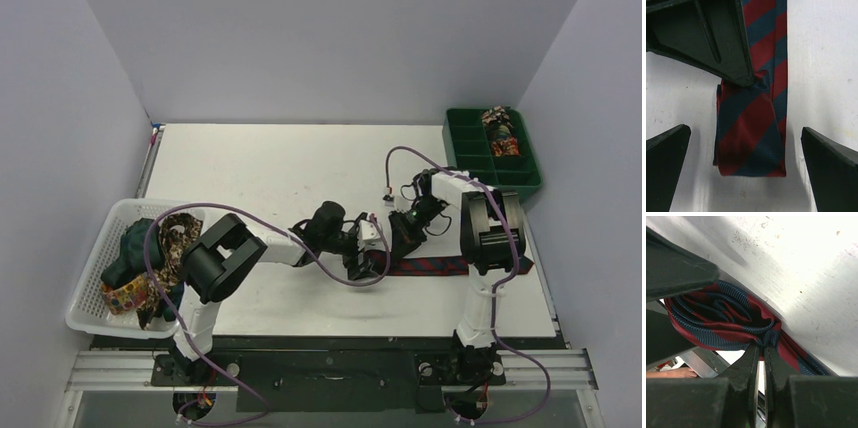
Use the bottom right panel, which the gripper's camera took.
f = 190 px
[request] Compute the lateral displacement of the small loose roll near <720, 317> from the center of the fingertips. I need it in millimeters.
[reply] 30 to the left
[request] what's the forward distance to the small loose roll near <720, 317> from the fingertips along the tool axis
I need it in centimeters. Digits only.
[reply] 1.4
